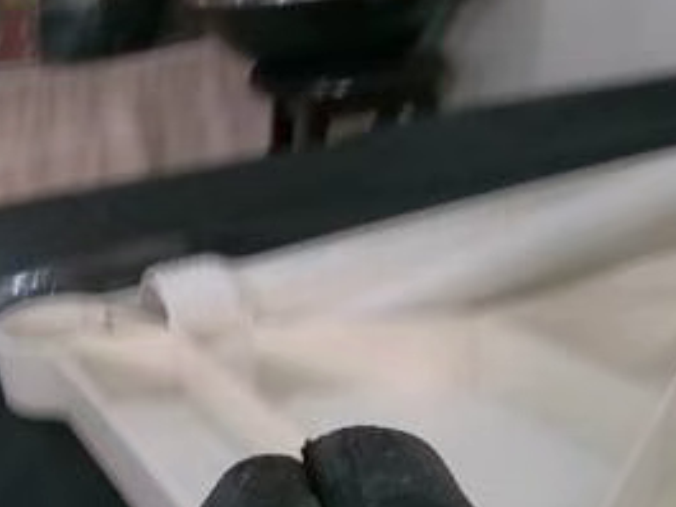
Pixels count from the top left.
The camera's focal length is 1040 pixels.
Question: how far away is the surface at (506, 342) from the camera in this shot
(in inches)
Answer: 18.0 in.

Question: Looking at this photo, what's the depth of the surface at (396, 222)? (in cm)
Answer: 70.7 cm.

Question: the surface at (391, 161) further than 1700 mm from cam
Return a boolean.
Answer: False

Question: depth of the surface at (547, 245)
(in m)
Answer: 0.520 m.

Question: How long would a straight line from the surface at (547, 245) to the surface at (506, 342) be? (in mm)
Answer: 81 mm.

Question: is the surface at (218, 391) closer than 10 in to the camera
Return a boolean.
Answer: False

